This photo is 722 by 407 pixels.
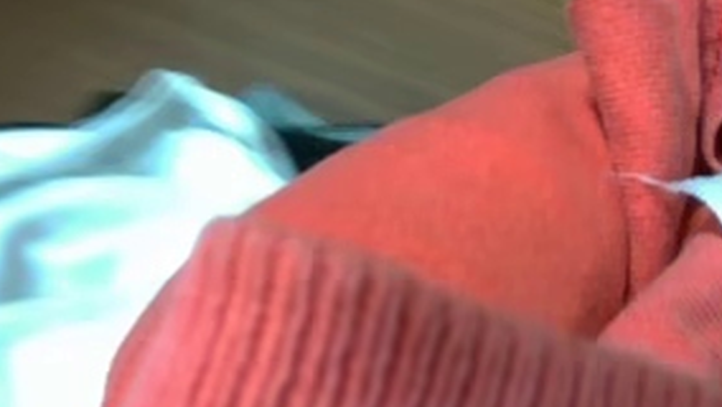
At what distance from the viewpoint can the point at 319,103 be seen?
17.17 inches

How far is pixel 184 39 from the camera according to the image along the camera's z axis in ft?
1.49

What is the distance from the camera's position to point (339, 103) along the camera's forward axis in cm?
43.6

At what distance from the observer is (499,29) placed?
450mm

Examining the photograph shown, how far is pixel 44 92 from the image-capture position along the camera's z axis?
1.455 ft

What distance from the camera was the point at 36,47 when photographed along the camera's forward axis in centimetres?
45.5
